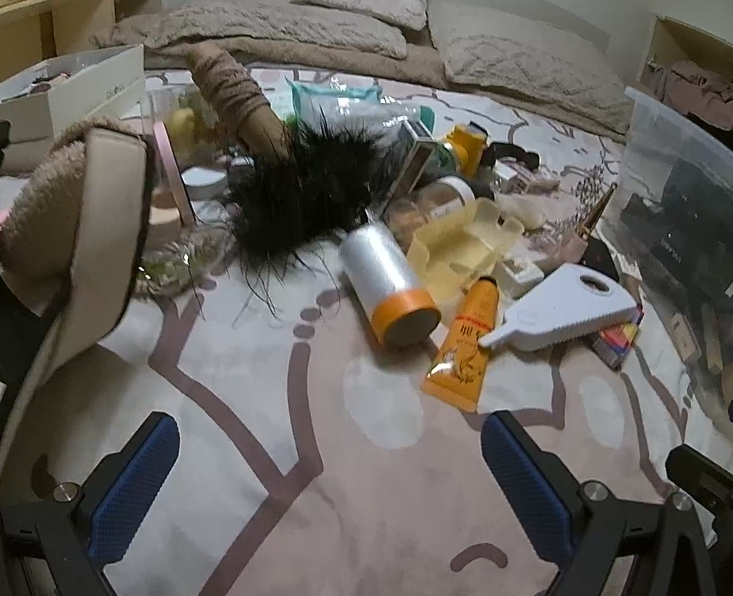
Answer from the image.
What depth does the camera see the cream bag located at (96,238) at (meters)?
Its depth is about 0.122 meters.
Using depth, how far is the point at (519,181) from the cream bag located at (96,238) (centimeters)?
47.9 centimeters
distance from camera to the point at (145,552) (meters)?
0.114 meters from the camera.
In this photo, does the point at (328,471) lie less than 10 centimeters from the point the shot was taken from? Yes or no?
No.
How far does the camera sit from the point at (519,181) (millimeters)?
I'd estimate 445 millimeters.
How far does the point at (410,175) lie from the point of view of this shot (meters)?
It's about 0.296 meters away.
